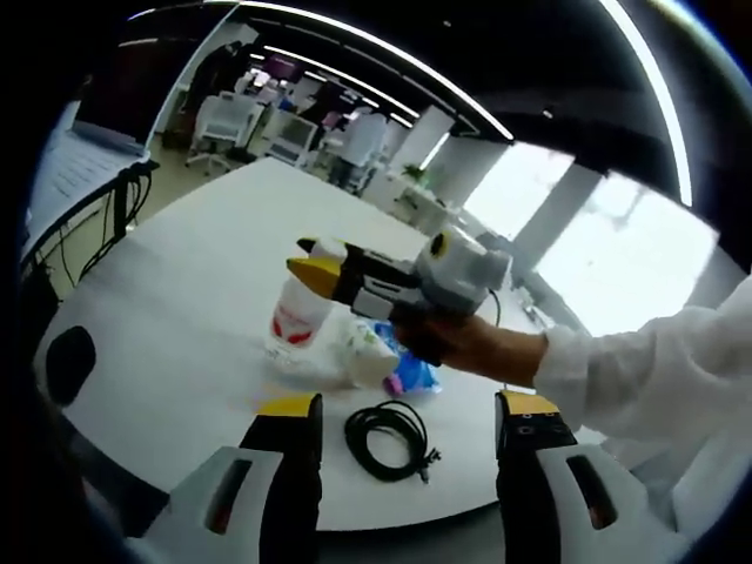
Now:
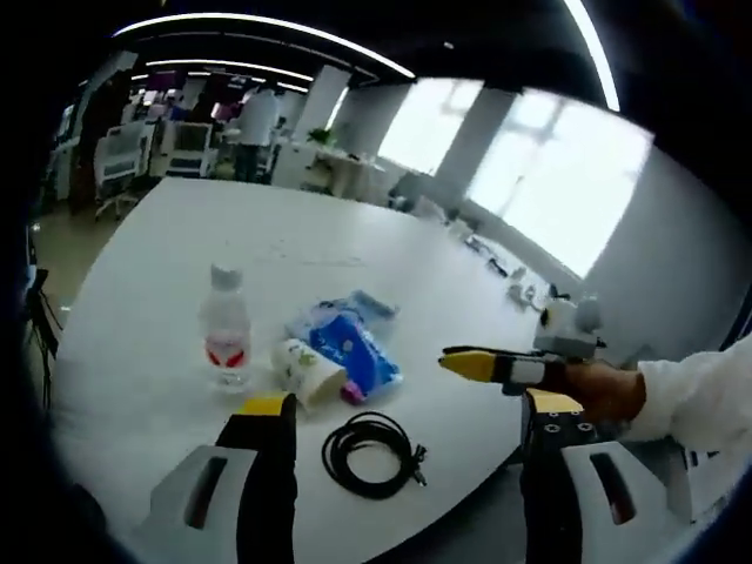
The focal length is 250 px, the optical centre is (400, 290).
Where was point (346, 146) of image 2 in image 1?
[435, 190]
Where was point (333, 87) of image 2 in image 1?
[435, 129]
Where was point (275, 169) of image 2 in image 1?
[366, 190]
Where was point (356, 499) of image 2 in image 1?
[363, 473]
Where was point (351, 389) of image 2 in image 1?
[394, 382]
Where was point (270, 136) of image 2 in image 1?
[369, 159]
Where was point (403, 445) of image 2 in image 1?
[419, 443]
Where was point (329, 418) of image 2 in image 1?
[366, 397]
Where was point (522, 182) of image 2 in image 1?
[590, 267]
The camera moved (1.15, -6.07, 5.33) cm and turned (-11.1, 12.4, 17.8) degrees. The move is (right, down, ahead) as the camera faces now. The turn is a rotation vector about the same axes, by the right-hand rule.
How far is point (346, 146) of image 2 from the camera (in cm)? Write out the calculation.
Match in image 1: (435, 190)
Lens distortion: too large to triangulate
Estimated depth ≈ 500.2 cm
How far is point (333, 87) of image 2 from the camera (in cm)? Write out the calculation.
Match in image 1: (435, 129)
Lens distortion: too large to triangulate
Estimated depth ≈ 392.2 cm
